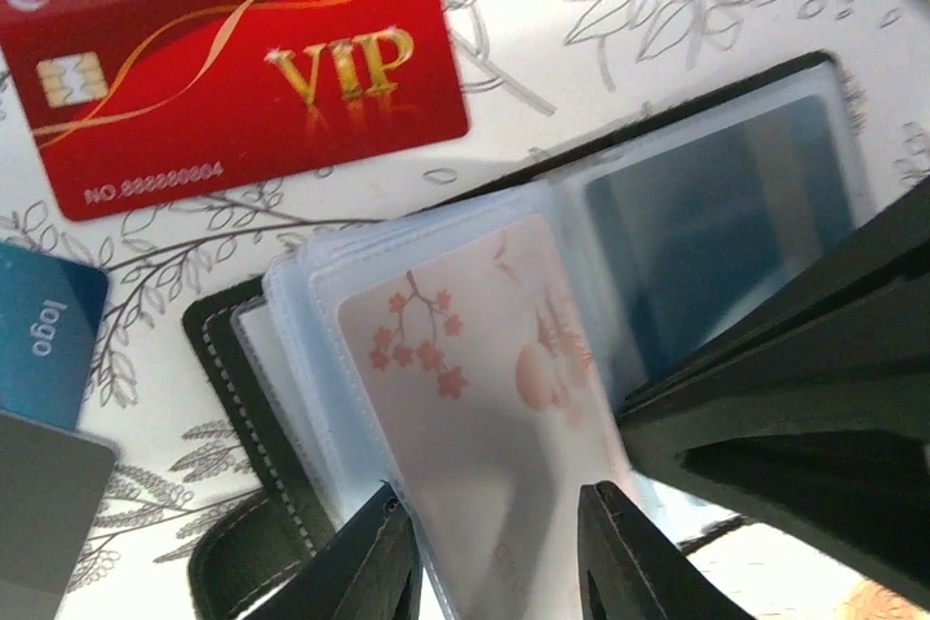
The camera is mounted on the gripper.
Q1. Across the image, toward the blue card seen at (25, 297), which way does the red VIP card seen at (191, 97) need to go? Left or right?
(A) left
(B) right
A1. A

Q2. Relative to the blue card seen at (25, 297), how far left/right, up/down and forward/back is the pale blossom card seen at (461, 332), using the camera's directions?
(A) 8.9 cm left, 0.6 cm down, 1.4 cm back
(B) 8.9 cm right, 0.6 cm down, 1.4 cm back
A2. B

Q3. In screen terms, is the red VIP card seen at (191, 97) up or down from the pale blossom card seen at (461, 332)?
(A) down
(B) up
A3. B

